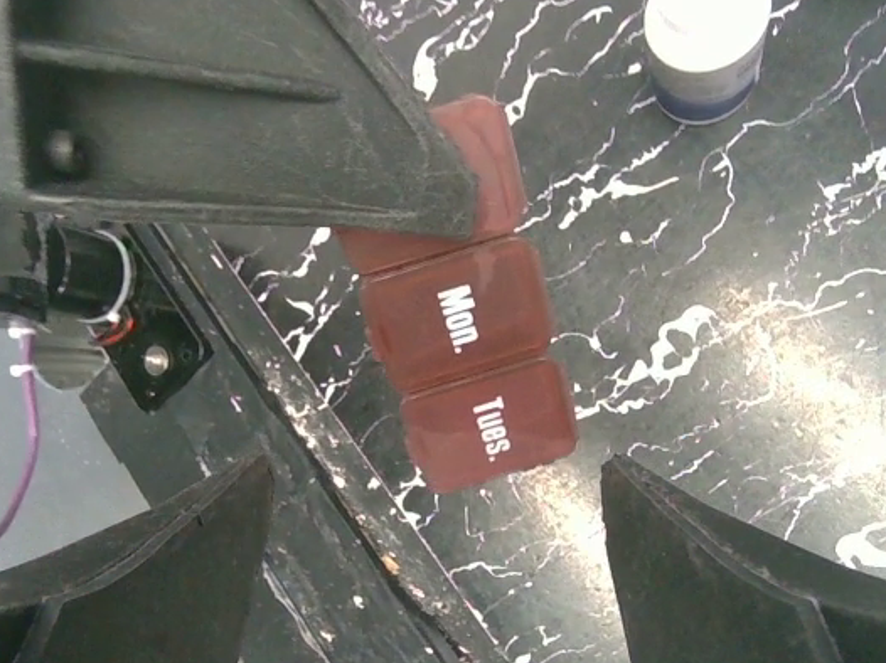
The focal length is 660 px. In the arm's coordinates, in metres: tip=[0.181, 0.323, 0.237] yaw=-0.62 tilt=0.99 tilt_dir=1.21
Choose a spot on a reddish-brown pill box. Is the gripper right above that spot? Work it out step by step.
Reddish-brown pill box: pixel (504, 421)
Spot straight below the gripper: (443, 468)
Error right in the image ≈ 0.015 m
Error up in the image ≈ 0.010 m
Image right, in the arm's axes = (cos(yaw), sin(yaw)) = (cos(-0.62), sin(-0.62)) = (0.814, -0.581)
Image up, in the arm's axes = (-sin(yaw), cos(yaw)) = (0.581, 0.814)
Move = error right × image right + error up × image up = 0.015 × (0.814, -0.581) + 0.010 × (0.581, 0.814) = (0.018, -0.001) m
New position = tip + move = (0.181, 0.323) + (0.018, -0.001) = (0.199, 0.322) m
Distance to move = √(0.018² + (-0.001)²) = 0.018 m
Lined up (within 0.02 m)? 0.018 < 0.02, so yes
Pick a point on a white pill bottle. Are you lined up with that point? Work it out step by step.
White pill bottle: pixel (706, 17)
Spot straight below the gripper: (443, 468)
Error right in the image ≈ 0.064 m
Error up in the image ≈ 0.170 m
Image right, in the arm's axes = (cos(yaw), sin(yaw)) = (cos(-0.62), sin(-0.62)) = (0.814, -0.581)
Image up, in the arm's axes = (-sin(yaw), cos(yaw)) = (0.581, 0.814)
Move = error right × image right + error up × image up = 0.064 × (0.814, -0.581) + 0.170 × (0.581, 0.814) = (0.151, 0.101) m
New position = tip + move = (0.181, 0.323) + (0.151, 0.101) = (0.332, 0.424) m
Distance to move = √(0.151² + 0.101²) = 0.182 m
Lined up (within 0.02 m)? 0.182 ≥ 0.02, so no
